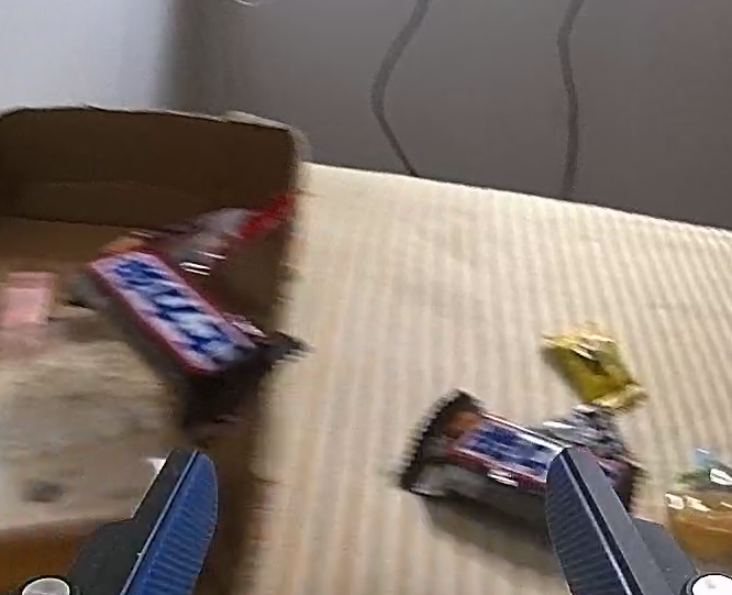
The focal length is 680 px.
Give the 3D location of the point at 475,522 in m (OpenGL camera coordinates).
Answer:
(0.037, -0.077, -0.220)

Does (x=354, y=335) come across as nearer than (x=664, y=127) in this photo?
Yes

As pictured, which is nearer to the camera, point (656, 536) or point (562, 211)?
point (656, 536)

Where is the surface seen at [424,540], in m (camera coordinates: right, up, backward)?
(0.019, -0.080, -0.212)

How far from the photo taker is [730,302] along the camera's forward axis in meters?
0.334

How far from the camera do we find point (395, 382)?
26.7 centimetres

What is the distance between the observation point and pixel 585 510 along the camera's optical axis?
9.4 centimetres

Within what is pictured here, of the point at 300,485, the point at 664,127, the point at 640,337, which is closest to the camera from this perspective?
the point at 300,485

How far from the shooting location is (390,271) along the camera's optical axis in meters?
0.324

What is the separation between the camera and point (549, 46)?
2.028 ft

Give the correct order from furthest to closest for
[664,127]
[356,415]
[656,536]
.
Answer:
[664,127]
[356,415]
[656,536]

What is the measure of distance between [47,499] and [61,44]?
34.4 cm

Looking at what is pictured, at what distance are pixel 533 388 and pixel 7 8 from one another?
13.54 inches

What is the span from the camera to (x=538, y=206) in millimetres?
384

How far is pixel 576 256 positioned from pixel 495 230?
0.151 ft

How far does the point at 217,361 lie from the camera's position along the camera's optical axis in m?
0.176

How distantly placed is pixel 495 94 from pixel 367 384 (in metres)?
0.469

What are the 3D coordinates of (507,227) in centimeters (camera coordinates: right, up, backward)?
(7.7, 3.8, -36.2)

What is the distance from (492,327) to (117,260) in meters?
0.170

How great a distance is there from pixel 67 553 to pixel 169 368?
2.33 inches

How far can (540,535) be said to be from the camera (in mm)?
217

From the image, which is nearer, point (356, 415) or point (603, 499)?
point (603, 499)

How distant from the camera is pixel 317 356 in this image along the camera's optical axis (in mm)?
274
